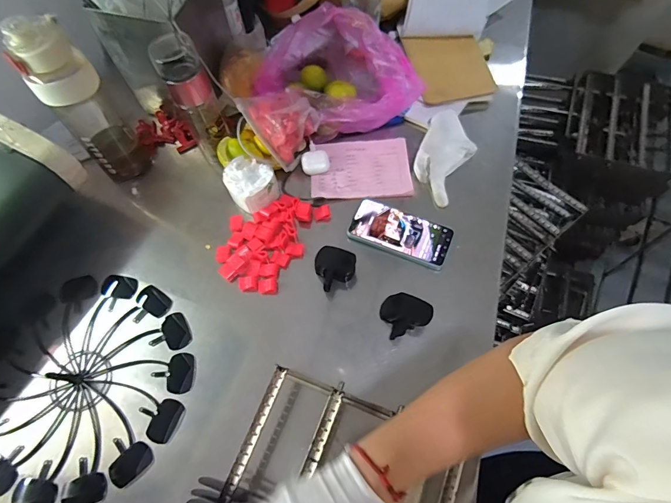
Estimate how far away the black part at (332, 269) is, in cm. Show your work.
Edge pixels: (329, 245), (329, 293)
Actual span across the view ≈ 7.3 cm
Apparent span = 293 − 245 = 48 px
Focal length ≈ 370 px
Depth = focal length × actual span / apparent span = 370 × 7.3 / 48 = 56.3 cm
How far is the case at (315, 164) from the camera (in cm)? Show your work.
Edge pixels: (300, 162), (330, 162)
Actual span across the view ≈ 5.3 cm
Apparent span = 330 − 300 = 30 px
Depth = focal length × actual span / apparent span = 370 × 5.3 / 30 = 65.4 cm
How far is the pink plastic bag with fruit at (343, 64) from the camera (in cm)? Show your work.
Edge pixels: (257, 135), (401, 45)
Actual span across the view ≈ 29.9 cm
Apparent span = √((401 − 257)² + (135 − 45)²) = 170 px
Depth = focal length × actual span / apparent span = 370 × 29.9 / 170 = 65.1 cm
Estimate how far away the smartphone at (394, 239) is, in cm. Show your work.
Edge pixels: (353, 216), (448, 251)
Actual span across the view ≈ 16.4 cm
Apparent span = √((448 − 353)² + (251 − 216)²) = 101 px
Depth = focal length × actual span / apparent span = 370 × 16.4 / 101 = 60.1 cm
